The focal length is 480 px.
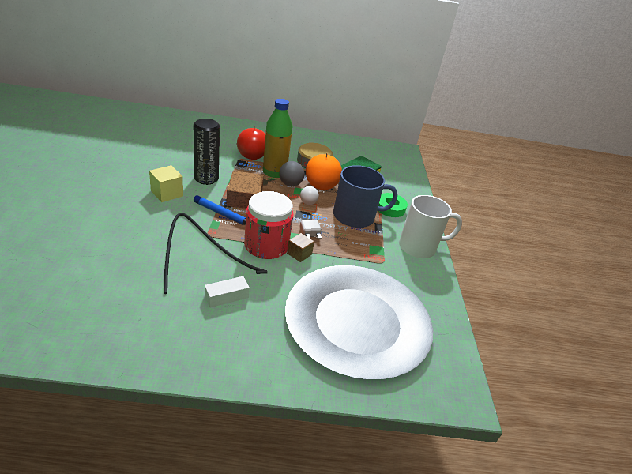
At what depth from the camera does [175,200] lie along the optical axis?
38.47 inches

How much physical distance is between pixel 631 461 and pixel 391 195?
1172mm

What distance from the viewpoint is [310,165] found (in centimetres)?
105.1

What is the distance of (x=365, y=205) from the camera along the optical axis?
0.958 meters

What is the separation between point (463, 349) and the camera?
77.1 centimetres

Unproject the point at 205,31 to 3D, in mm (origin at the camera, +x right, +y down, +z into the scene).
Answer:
(-287, -535, 1238)

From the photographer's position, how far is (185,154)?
1125mm

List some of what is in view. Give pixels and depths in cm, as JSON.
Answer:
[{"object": "ball", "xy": [309, 195], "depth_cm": 100.4}, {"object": "marker", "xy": [220, 209], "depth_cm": 94.9}, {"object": "mug", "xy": [426, 227], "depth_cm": 89.8}, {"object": "charger", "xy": [310, 228], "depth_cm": 93.0}]

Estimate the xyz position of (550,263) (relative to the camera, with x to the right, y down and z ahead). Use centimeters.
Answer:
(108.1, 12.2, 219.6)

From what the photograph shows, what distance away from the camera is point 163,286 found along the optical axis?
0.780 meters

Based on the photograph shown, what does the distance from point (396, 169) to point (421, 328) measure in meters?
0.545

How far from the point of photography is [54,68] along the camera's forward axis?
4.305ft

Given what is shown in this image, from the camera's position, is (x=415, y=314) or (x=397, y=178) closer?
(x=415, y=314)

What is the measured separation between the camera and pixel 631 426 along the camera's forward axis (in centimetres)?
155.3

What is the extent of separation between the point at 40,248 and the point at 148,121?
0.524 metres

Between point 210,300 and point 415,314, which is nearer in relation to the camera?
point 210,300

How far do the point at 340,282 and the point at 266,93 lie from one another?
713 millimetres

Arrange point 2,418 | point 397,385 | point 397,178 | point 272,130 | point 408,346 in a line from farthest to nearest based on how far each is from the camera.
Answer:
point 2,418
point 397,178
point 272,130
point 408,346
point 397,385
